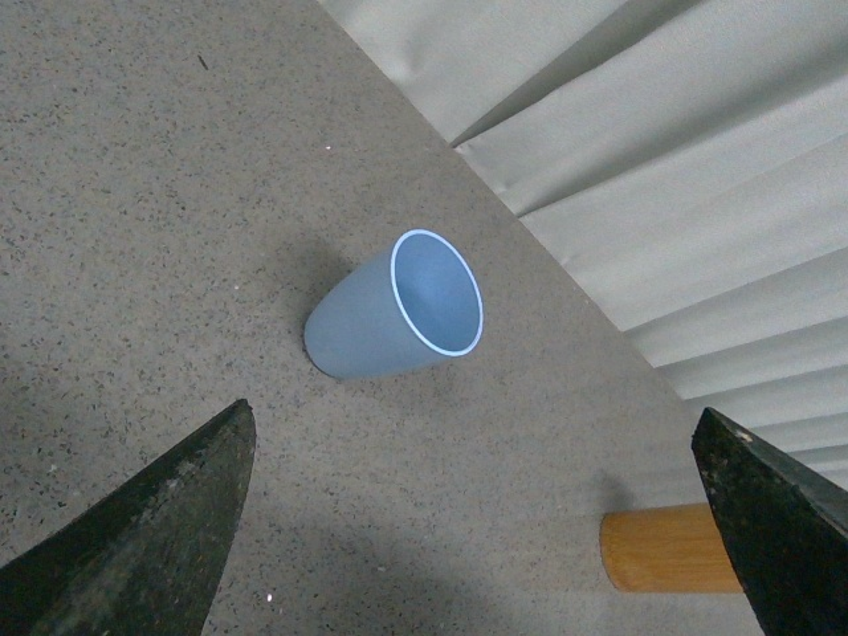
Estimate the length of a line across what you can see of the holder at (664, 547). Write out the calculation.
Physical span ≈ 7.9 cm
Opposite edges: (670, 506), (670, 592)
Span in pixels = 592 − 506 = 86 px
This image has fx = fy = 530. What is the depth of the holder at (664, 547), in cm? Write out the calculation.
Depth = focal length × physical span ÷ span in pixels = 530 × 7.9 ÷ 86 = 48.7 cm
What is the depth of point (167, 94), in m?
0.34
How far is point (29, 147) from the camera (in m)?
0.27
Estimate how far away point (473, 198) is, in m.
0.60
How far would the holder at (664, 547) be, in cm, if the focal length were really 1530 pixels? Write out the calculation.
Depth = focal length × physical span ÷ span in pixels = 1530 × 7.9 ÷ 86 = 140.5 cm
